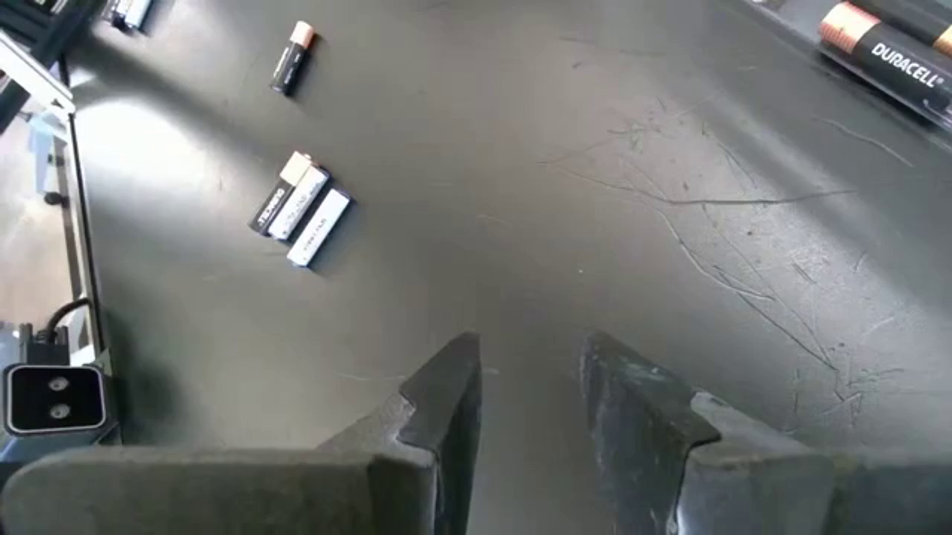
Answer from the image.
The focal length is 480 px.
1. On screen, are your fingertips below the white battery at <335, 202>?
Yes.
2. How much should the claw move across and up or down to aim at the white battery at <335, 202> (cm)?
Roughly 8.1 centimeters to the left and 0.3 centimeters up.
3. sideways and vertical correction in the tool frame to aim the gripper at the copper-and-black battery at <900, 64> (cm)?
To center the copper-and-black battery at <900, 64> on the tool axis, the gripper moves 11.0 centimeters to the right and 6.3 centimeters up.
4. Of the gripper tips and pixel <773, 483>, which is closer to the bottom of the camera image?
Pixel <773, 483> is closer to the bottom edge than the gripper tips.
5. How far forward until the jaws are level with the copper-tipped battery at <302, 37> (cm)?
Around 21.7 centimeters to go.
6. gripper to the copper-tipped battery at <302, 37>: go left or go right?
Left!
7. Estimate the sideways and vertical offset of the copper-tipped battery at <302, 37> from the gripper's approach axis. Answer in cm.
Aligning the claw with the copper-tipped battery at <302, 37> in the gripper's frame takes 11.4 centimeters to the left and 8.5 centimeters up.
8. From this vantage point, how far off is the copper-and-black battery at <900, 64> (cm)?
Roughly 13.7 centimeters.
